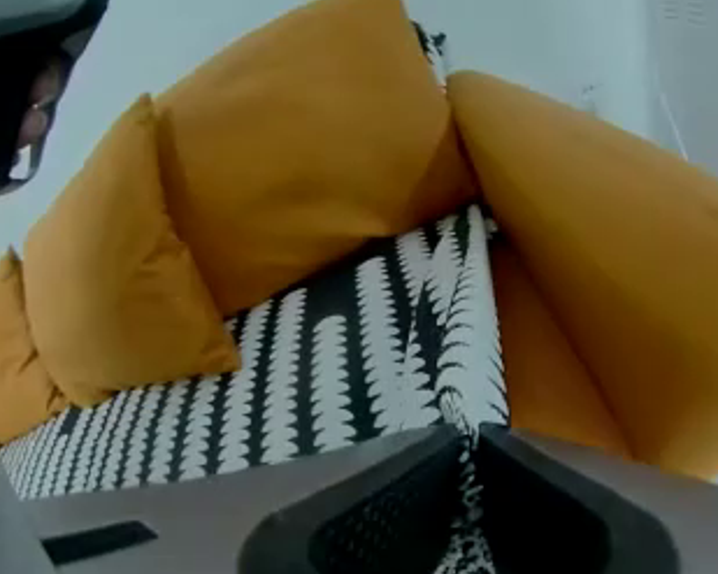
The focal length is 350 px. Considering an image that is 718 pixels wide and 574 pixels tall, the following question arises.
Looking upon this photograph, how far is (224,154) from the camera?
48.6cm

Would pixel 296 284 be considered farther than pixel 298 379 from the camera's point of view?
Yes

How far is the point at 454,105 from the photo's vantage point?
444mm

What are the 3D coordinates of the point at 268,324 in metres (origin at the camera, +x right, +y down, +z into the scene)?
(-0.131, 0.054, 0.529)

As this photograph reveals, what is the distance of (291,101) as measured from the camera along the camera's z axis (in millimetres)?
464

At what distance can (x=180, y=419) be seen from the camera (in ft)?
1.527

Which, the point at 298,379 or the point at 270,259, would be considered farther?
the point at 270,259

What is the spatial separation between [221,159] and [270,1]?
0.316 metres

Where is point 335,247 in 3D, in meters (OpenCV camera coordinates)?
(-0.036, -0.059, 0.541)

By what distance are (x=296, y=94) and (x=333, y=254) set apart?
0.238 meters

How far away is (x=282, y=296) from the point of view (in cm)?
57.1

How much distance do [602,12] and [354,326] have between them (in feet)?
2.506

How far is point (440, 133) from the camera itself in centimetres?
46.2

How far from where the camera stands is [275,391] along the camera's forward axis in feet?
1.379

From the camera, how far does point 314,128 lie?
1.549 feet

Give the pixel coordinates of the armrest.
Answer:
(661, 275)

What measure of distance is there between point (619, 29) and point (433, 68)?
463 millimetres
